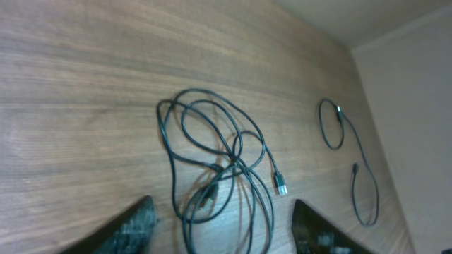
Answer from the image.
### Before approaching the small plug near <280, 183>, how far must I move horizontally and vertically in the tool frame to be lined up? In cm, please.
The gripper should go 8.1 cm right and 15.5 cm down.

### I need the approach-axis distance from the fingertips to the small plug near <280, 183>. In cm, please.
20.1 cm forward.

